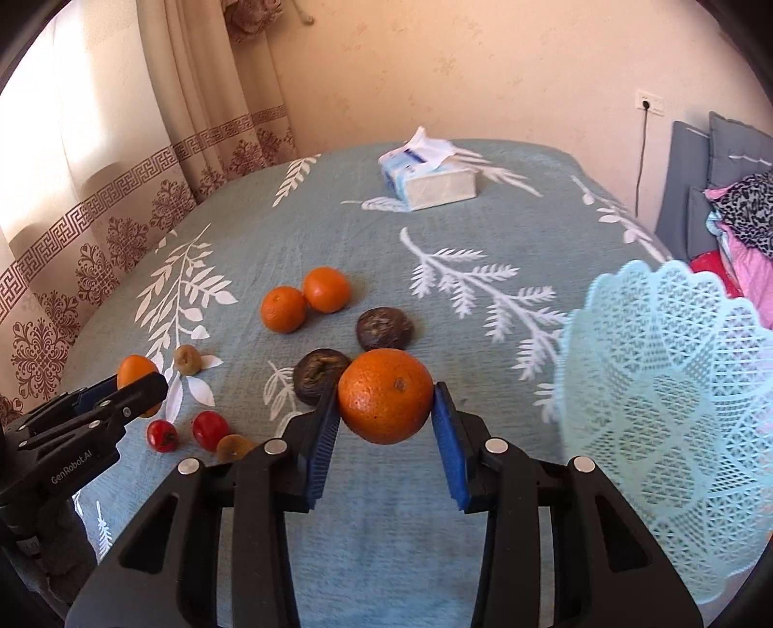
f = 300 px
1. Which of the two, the tissue pack or the smaller orange at (326,286), is physically smaller?
the smaller orange
2. With respect to the image's vertical axis, is the tissue pack displaced down or up from the smaller orange at (326,286)?
up
3. Thinking about the dark fruit at (320,367), would the tissue pack need to go farther away from the camera or closer to the camera to end up in the same spot?
closer
4. Within the camera frame, is the tissue pack situated up or down from the dark fruit at (320,367)?
up
